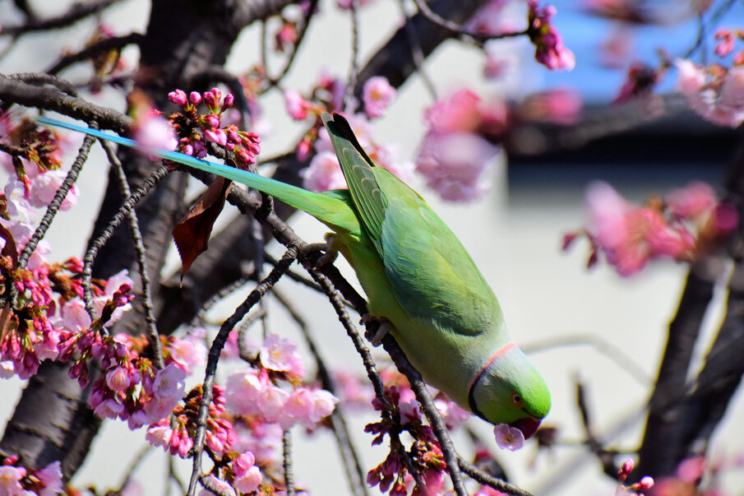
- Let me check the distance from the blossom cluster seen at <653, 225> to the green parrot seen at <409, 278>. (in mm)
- ~218 millimeters
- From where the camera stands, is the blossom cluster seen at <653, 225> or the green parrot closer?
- The green parrot is nearer the lens.
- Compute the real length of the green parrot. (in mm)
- Roughly 360 millimeters.
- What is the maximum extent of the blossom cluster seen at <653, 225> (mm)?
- I'd put the blossom cluster seen at <653, 225> at 127 millimeters.
